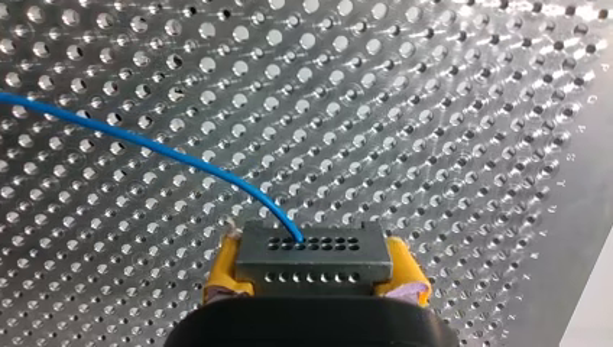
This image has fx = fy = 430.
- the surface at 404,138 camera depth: 0.288 metres.
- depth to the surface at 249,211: 0.312 metres.
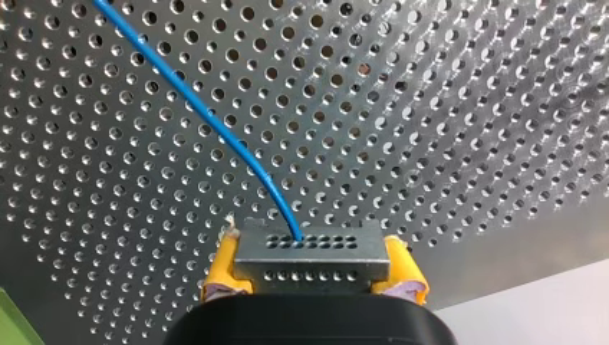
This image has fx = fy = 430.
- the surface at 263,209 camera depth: 0.336 metres.
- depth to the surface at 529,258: 0.356 metres.
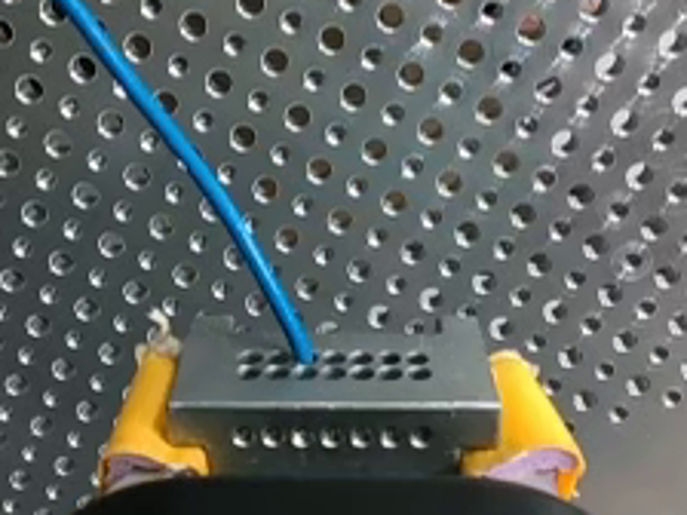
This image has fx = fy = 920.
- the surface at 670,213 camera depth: 0.319 metres.
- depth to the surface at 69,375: 0.352 metres.
